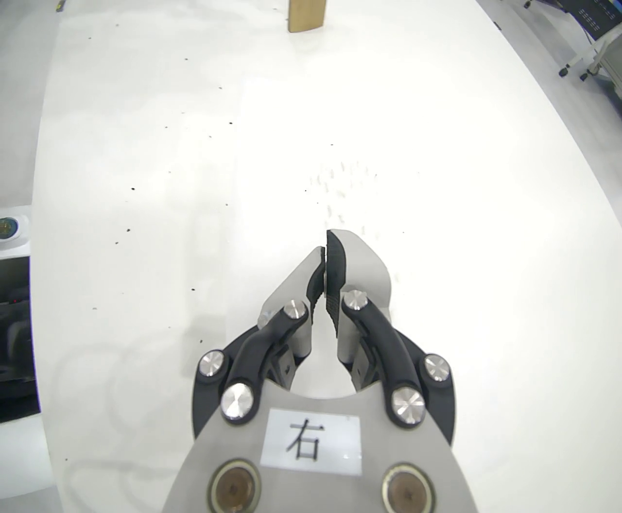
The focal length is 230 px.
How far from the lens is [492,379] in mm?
168

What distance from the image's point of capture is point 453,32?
0.30 m

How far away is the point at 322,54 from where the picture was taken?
24.9 centimetres

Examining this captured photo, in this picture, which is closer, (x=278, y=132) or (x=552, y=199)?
(x=278, y=132)

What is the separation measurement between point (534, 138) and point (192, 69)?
38.9cm

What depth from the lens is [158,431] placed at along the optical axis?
13.1 cm

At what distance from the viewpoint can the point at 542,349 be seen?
0.18m

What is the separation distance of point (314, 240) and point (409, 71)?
236 mm

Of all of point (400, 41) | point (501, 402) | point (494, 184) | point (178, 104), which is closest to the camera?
point (501, 402)

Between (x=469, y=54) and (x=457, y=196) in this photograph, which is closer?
(x=457, y=196)

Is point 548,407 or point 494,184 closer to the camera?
point 548,407

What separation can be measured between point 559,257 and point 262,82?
1.110 ft

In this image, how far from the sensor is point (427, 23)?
0.987 ft

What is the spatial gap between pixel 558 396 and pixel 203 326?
11.22 inches

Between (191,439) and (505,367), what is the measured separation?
0.23 metres

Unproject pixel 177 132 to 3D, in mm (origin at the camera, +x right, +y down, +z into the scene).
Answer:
(-122, -95, 196)

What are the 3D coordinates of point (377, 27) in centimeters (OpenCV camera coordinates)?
(7.4, -26.6, 27.9)

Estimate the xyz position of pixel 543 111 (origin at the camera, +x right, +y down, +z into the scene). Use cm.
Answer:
(29.8, -17.2, 28.8)

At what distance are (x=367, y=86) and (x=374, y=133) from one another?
0.06m

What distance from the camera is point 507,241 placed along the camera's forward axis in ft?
0.69

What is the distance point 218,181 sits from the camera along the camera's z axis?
187 millimetres

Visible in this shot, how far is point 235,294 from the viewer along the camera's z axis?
16.2 centimetres

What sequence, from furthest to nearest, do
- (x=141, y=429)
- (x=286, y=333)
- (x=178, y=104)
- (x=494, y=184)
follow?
(x=494, y=184) > (x=178, y=104) > (x=141, y=429) > (x=286, y=333)
